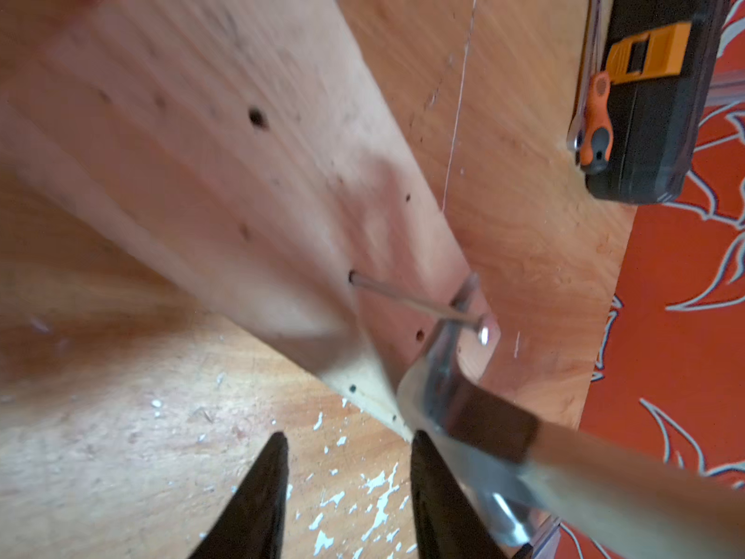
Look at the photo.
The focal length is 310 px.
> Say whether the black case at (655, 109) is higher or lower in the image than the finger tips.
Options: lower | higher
higher
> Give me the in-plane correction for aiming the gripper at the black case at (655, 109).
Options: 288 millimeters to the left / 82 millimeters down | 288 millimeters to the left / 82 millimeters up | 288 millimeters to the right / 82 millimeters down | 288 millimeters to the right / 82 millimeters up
288 millimeters to the right / 82 millimeters up
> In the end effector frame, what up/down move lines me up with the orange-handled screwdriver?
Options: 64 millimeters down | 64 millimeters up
64 millimeters up
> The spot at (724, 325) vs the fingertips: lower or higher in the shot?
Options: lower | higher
higher
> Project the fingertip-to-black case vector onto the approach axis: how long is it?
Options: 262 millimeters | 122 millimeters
262 millimeters
